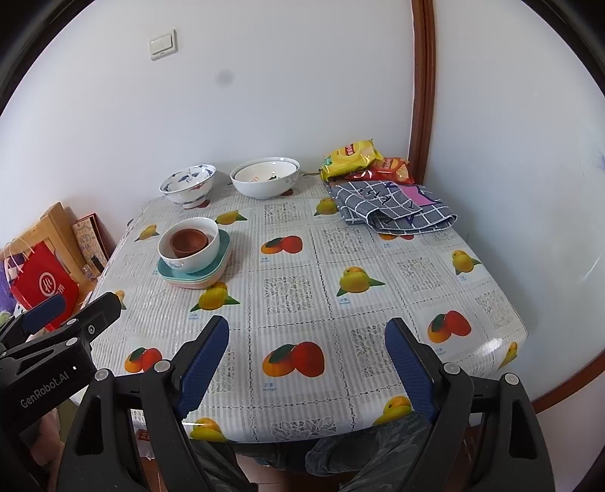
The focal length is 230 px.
From the viewpoint of this photo, the surface at 366,109 is 0.63 m away.
Between the surface at 358,356 and the surface at 227,156, the greater distance from the camera belongs to the surface at 227,156.
Judging by eye, the surface at 242,255 is 0.45 m from the camera.
The picture puts the surface at 352,313 at a depth of 0.34 m.
The depth of the surface at 399,346 is 0.10 m.
From where the picture was taken, the surface at 256,138 is about 0.65 m away.
The actual distance between the surface at 227,156 and the surface at 242,255 is close to 0.40 m.
The direct distance between the surface at 352,313 and the surface at 256,138 works out to 0.59 m.
